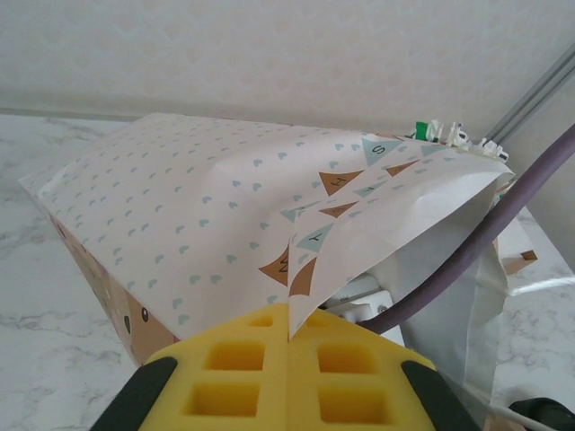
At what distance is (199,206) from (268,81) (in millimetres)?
512

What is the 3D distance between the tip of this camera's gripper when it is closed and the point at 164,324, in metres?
0.06

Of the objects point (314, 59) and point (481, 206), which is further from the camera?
point (314, 59)

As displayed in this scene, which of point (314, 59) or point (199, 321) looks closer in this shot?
point (199, 321)

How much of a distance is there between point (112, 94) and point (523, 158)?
0.91 m

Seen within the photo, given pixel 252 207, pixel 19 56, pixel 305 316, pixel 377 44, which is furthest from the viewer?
pixel 377 44

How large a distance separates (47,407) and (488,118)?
0.98 m

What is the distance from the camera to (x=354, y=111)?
728mm

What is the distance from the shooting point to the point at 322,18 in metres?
0.54

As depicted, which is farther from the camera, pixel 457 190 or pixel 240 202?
pixel 240 202

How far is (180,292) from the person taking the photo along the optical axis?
0.14 meters

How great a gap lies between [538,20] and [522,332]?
1.839 feet

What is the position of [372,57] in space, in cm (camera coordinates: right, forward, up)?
(15.5, 62.6, 28.2)

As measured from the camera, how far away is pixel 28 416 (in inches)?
13.17

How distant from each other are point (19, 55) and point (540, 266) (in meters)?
0.95

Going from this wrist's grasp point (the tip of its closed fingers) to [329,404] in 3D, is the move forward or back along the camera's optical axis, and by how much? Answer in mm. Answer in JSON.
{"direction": "back", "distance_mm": 37}

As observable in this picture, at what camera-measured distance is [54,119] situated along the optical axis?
1.804ft

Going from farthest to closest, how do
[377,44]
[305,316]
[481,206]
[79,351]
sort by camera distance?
[377,44] → [79,351] → [481,206] → [305,316]

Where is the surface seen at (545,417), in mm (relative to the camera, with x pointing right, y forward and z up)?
(329, 440, -256)

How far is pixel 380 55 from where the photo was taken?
0.62 m

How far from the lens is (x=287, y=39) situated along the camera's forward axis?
1.841ft

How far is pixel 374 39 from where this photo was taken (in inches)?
23.41

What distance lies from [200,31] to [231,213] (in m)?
0.47

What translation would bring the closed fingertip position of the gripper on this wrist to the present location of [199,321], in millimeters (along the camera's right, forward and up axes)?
(-32, 29, -8)

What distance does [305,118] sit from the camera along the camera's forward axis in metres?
0.71

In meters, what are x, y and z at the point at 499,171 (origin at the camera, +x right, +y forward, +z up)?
(0.062, 0.100, 0.012)

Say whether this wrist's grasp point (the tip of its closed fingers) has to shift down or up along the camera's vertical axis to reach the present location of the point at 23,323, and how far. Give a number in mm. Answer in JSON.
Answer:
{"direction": "down", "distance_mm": 89}
